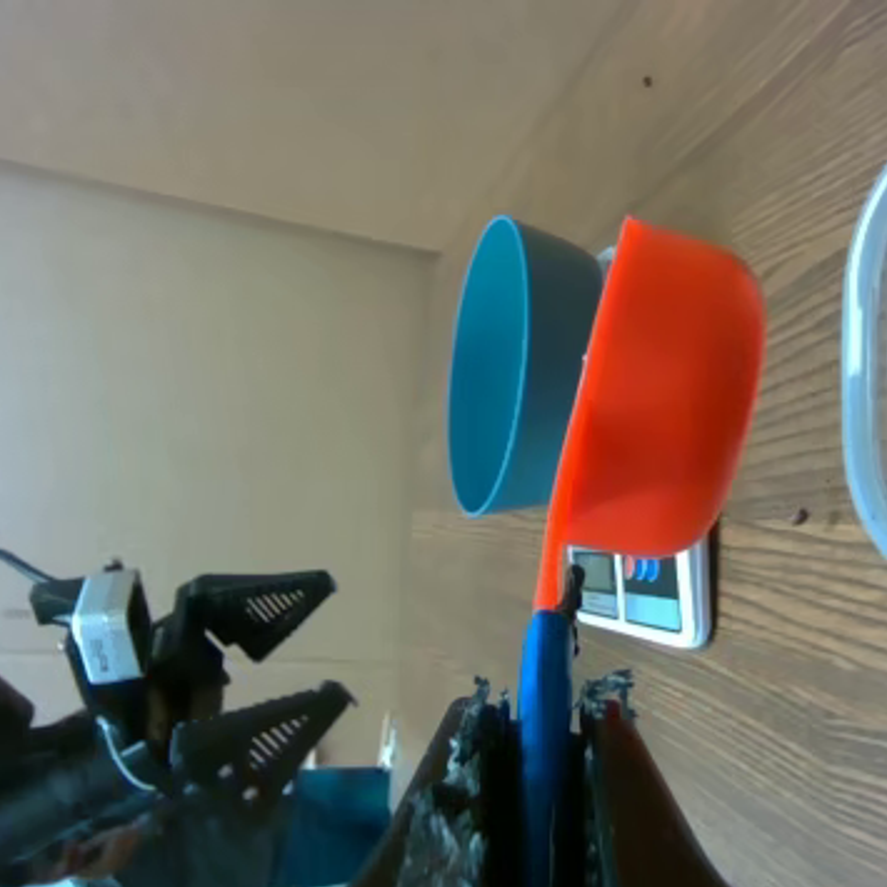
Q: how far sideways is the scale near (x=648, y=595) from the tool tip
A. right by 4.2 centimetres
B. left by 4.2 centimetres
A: A. right by 4.2 centimetres
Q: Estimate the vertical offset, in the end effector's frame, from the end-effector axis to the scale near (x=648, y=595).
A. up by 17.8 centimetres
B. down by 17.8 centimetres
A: B. down by 17.8 centimetres
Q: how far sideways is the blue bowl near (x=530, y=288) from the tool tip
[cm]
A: left by 1.8 centimetres
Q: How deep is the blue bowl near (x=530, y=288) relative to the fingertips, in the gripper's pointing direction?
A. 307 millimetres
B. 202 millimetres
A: A. 307 millimetres
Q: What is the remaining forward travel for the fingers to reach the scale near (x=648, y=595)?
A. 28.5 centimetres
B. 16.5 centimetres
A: A. 28.5 centimetres
